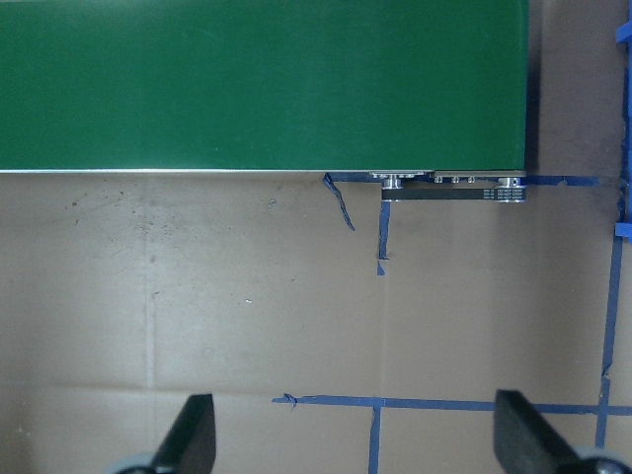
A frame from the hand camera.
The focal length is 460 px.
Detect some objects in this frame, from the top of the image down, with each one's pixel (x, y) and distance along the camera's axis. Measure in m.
1. green board: [320, 85]; 0.397 m
2. blue tape: [355, 177]; 0.471 m
3. blue tape: [571, 181]; 0.463 m
4. black metal bracket: [438, 193]; 0.416 m
5. blue tape: [384, 215]; 0.475 m
6. blue tape: [374, 437]; 0.494 m

